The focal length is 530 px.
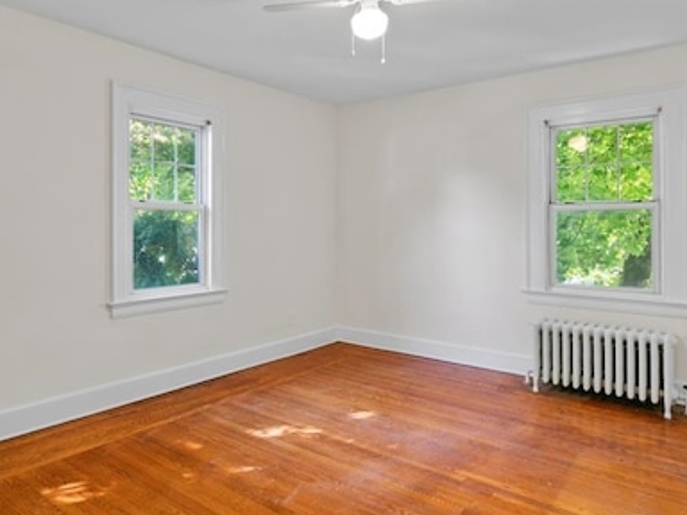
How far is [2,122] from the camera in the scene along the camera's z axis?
2.80 metres

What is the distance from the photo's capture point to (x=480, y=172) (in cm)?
485

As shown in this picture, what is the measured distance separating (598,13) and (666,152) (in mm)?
1314

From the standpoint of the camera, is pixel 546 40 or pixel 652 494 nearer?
pixel 652 494

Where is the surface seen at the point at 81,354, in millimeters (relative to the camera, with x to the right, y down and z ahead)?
(-1737, 643, 3326)

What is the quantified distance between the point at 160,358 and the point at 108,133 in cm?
170

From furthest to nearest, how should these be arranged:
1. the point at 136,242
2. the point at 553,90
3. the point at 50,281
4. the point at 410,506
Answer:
1. the point at 553,90
2. the point at 136,242
3. the point at 50,281
4. the point at 410,506

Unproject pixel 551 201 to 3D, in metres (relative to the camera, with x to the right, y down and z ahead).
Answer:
(1.66, -0.48, 4.59)

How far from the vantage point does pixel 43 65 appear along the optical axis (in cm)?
298

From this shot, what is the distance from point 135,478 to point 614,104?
13.5 ft

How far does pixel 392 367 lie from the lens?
4843 millimetres

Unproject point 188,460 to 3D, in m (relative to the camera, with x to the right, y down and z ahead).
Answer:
(-0.85, 1.09, 2.85)

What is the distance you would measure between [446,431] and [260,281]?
210cm

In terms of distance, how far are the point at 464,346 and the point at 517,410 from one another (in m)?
1.15

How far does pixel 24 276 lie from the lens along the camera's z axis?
298 centimetres

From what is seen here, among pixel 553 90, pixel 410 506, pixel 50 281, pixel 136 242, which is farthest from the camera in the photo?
pixel 553 90

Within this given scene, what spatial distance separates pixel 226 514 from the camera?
2380 millimetres

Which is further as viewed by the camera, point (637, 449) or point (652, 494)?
point (637, 449)

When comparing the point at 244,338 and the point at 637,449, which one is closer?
the point at 637,449

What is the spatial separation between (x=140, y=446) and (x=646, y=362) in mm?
3386

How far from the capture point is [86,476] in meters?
2.60

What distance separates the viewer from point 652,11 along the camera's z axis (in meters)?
3.29

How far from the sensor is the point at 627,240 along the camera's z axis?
4.33m
